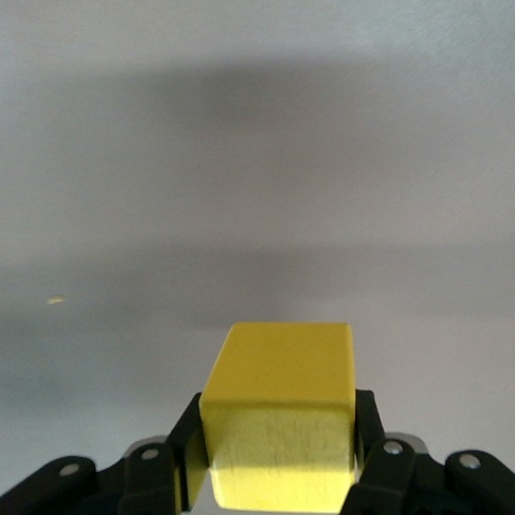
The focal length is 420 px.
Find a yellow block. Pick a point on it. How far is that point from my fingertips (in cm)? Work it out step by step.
Where the fingertips would meet: pixel (283, 410), depth ≈ 16.4 cm
Yellow block: pixel (278, 399), depth ≈ 12.6 cm
Forward = object depth − fingertip depth = 12.6 − 16.4 = -3.8 cm
Right of the fingertips ≈ 0.1 cm
Down from the fingertips ≈ -1.7 cm
Distance = √(forward² + right² + down²) = √((-3.8)² + 0.1² + (-1.7)²) = 4.2 cm
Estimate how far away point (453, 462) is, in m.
0.105
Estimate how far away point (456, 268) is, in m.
0.255
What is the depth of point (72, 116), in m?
0.228
